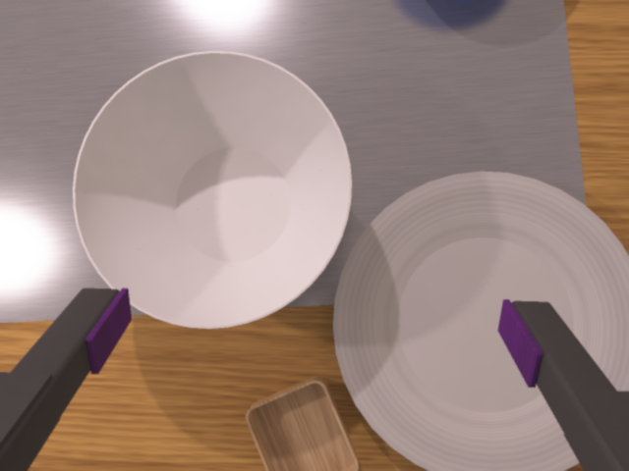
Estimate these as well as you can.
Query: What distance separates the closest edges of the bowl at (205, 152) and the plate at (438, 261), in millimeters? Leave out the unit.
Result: 33
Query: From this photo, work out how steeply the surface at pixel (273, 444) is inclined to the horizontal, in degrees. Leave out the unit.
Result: 0
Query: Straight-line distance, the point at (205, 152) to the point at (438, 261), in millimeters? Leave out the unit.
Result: 186
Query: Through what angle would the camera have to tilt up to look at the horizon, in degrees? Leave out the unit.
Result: 83
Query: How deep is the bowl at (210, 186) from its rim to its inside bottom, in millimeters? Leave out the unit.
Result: 68
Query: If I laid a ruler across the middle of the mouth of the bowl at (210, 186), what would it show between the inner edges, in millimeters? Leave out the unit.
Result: 168
